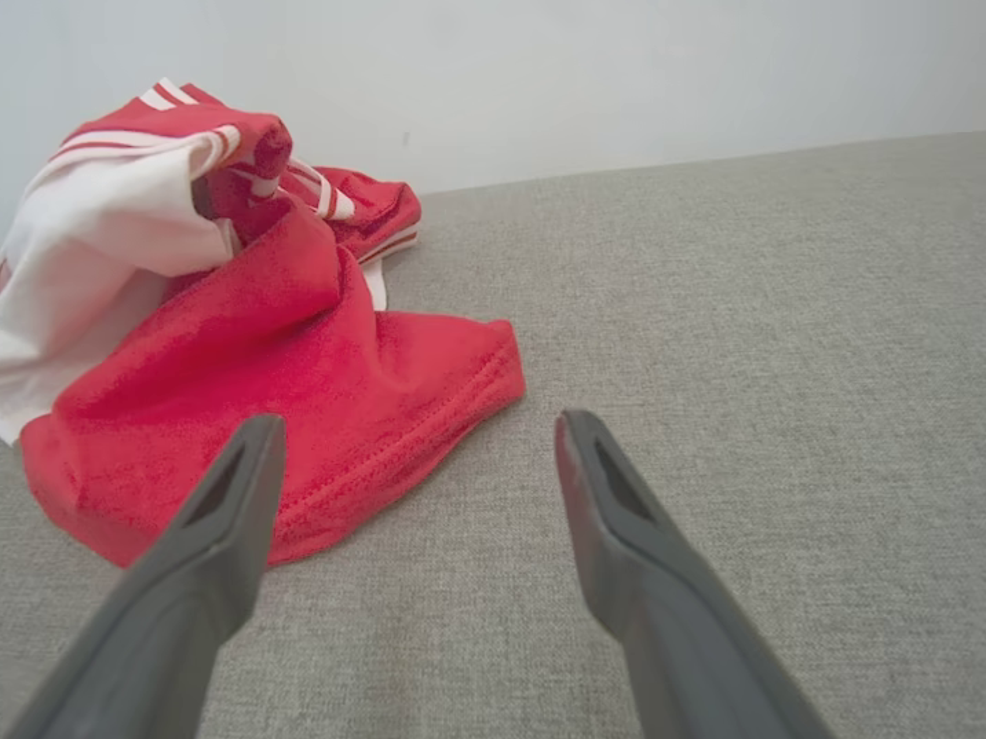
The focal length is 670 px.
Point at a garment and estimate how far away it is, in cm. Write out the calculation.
Position in the image: (183, 317)
Edges: (70, 138), (357, 524)
Size in the image = √((357 - 70)² + (524 - 138)²) = 481 px
Physical size ≈ 14.7 cm
Distance from the camera = focal length × physical size / size in the image = 670 × 14.7 / 481 = 20.5 cm
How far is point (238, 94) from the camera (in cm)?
58.1
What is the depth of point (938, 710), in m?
0.144
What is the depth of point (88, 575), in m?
0.210
